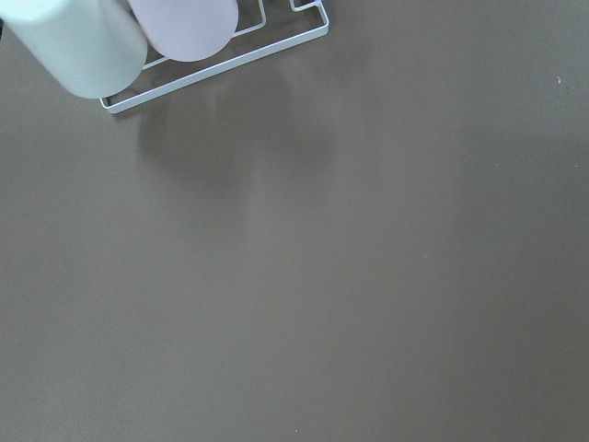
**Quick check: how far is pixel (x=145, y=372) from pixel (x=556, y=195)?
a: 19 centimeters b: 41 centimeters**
b

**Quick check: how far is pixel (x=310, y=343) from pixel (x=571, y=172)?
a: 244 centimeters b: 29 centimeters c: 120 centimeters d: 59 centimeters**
b

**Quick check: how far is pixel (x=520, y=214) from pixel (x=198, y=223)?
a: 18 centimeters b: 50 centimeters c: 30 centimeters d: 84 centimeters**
c

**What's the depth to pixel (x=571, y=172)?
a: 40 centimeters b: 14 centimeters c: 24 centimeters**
a

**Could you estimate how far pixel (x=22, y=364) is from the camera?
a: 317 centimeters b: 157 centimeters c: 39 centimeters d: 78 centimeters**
c

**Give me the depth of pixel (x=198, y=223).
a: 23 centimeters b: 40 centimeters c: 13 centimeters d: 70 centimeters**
b

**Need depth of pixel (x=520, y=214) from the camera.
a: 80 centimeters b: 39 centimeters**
b

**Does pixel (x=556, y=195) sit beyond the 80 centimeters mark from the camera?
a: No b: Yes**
a

